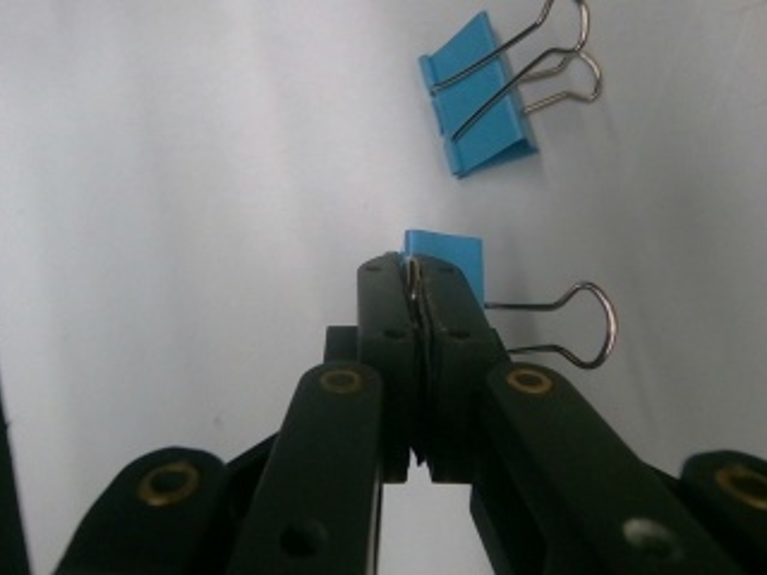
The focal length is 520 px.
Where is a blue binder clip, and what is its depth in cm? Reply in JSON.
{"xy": [482, 111], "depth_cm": 15.4}
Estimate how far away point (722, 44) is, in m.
0.163
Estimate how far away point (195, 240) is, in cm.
18.1
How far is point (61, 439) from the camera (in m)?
0.182
